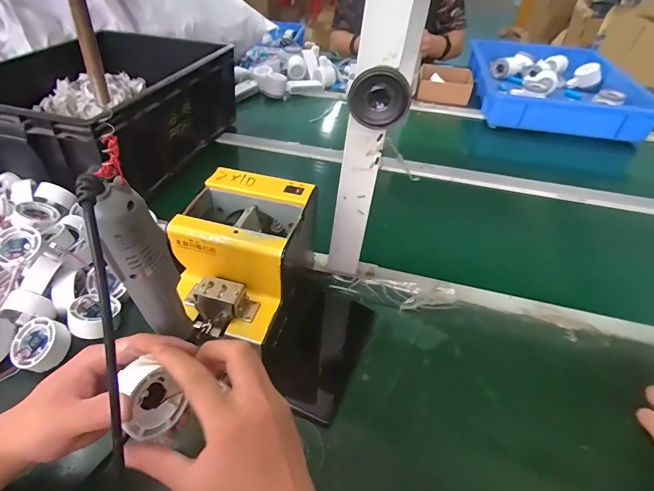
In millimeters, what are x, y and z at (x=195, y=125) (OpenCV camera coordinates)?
(-265, -240, 758)

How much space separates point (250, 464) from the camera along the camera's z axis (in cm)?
24.3

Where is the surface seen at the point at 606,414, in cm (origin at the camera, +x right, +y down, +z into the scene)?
(28.0, 17.1, 42.5)

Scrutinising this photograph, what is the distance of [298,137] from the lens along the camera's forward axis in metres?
1.183

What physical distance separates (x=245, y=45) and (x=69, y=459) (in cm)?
114.4

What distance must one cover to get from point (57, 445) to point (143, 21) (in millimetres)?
990

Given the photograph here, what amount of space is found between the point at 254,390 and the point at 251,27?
3.656ft

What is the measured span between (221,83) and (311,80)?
0.378 meters

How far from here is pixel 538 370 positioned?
455 mm

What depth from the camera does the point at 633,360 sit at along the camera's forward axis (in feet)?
1.563

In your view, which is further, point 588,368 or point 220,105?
point 220,105

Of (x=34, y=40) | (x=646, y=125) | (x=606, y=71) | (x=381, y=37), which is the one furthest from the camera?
(x=606, y=71)

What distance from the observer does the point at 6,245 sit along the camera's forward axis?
43.1 centimetres

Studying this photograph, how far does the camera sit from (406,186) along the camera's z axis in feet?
3.917

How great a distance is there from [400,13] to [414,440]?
393 millimetres

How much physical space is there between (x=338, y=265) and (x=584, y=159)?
84.5cm

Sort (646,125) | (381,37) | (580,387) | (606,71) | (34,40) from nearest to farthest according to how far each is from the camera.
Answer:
(381,37)
(580,387)
(34,40)
(646,125)
(606,71)

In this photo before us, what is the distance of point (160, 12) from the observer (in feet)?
3.084

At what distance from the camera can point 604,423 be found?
16.45 inches

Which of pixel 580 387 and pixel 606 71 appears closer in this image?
pixel 580 387

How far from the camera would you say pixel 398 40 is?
1.152ft

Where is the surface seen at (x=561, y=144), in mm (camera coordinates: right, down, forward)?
(576, -251, 1031)

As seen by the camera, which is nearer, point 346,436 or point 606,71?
point 346,436
